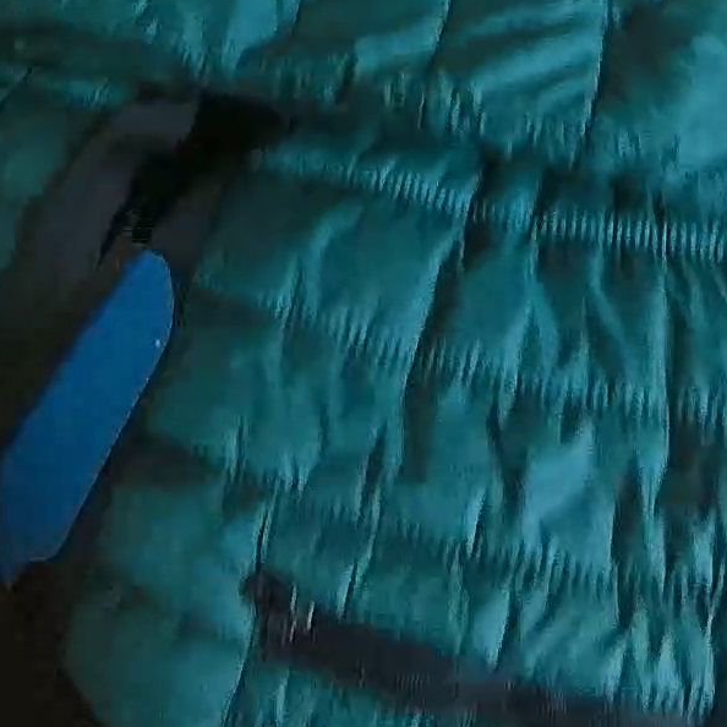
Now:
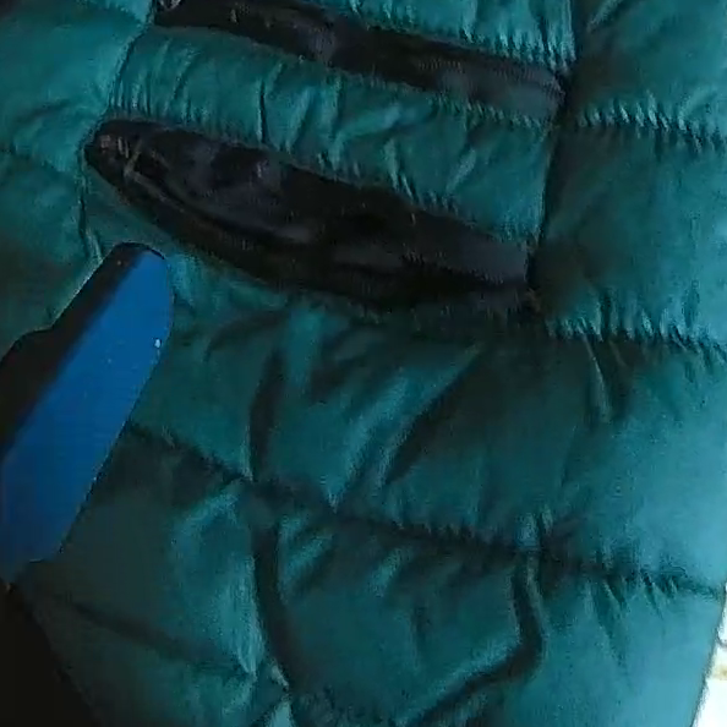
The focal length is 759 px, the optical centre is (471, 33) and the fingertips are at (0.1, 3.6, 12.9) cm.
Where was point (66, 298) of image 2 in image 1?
out of view
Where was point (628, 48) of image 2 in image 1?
out of view
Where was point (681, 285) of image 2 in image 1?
out of view
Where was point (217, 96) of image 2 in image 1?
out of view
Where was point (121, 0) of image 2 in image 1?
[221, 620]
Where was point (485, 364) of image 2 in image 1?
out of view
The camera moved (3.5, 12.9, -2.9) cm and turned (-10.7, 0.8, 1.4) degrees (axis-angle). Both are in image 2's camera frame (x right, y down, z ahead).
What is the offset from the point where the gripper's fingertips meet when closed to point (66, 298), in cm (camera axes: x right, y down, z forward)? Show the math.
Match in image 1: out of view, so can't triangulate
Depth ≈ 14.3 cm
Right of the camera ≈ -9.0 cm
Down from the camera ≈ 5.8 cm
From the fingertips = (right, down, depth) − fingertips = (-9.0, 5.8, 14.3) − (0.1, 3.6, 12.9) = (-9.1, 2.2, 1.4) cm
Between the fingers? no
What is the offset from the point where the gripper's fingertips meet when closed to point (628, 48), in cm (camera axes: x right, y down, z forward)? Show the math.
Match in image 1: out of view, so can't triangulate
Depth ≈ 17.5 cm
Right of the camera = (x − centre x) × depth / focal length = (628 − 471) × 17.5 / 759 = 3.6 cm
Down from the camera = (y − centre y) × depth / focal length = (48 − 33) × 17.5 / 759 = 0.3 cm
From the fingertips = (right, down, depth) − fingertips = (3.6, 0.3, 17.5) − (0.1, 3.6, 12.9) = (3.5, -3.3, 4.6) cm
Between the fingers? no
